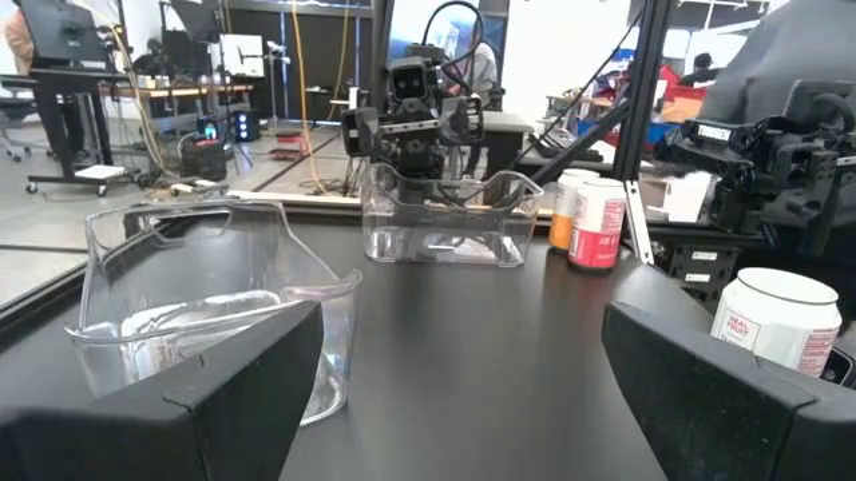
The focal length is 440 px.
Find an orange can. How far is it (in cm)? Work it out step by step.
Position in the image: (575, 175)
Edges: (551, 244), (582, 170)
Apparent size = √((582 − 551)² + (244 − 170)²) = 80 px
True size ≈ 12.5 cm
Depth = focal length × true size / apparent size = 440 × 12.5 / 80 = 68.8 cm
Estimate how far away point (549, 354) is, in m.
0.426
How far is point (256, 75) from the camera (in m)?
4.391
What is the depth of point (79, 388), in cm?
34.3
